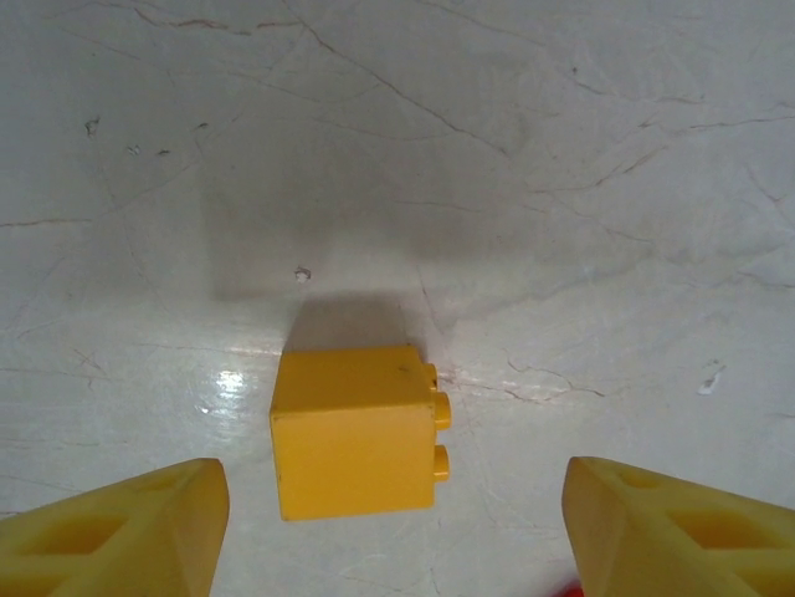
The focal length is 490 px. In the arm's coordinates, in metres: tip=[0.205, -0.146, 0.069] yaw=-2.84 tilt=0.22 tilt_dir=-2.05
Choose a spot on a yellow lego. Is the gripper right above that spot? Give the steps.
Yellow lego: at (357, 416)
Going straight down, the gripper lands at: (379, 424)
Error right in the picture: about -0.005 m
Error up in the picture: about 0.003 m
Picture right, in the arm's axes = (cos(yaw), sin(yaw)) = (cos(-2.84), sin(-2.84)) = (-0.955, -0.297)
Picture up, in the arm's axes = (-sin(yaw), cos(yaw)) = (0.297, -0.955)
Move = error right * picture right + error up * picture up = -0.005 * (-0.955, -0.297) + 0.003 * (0.297, -0.955) = (0.006, -0.001) m
Target = tip + move = (0.205, -0.146) + (0.006, -0.001) = (0.211, -0.147) m
Distance to move = sqrt(0.006^2 + (-0.001)^2) = 0.006 m
Lined up (within 0.02 m)? 0.006 < 0.02, so yes
